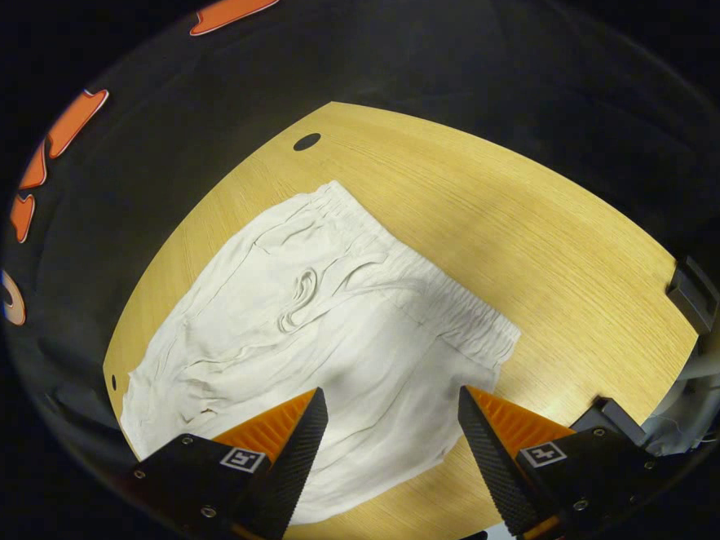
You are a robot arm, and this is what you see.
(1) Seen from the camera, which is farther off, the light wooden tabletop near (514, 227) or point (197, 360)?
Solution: point (197, 360)
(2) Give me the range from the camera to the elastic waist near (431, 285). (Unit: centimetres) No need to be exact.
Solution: 20
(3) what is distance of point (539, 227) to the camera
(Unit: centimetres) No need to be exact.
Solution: 20
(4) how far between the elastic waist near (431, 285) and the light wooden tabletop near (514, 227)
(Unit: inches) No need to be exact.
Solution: 4
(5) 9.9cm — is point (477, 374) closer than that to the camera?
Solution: Nope.
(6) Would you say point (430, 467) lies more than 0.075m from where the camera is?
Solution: Yep.
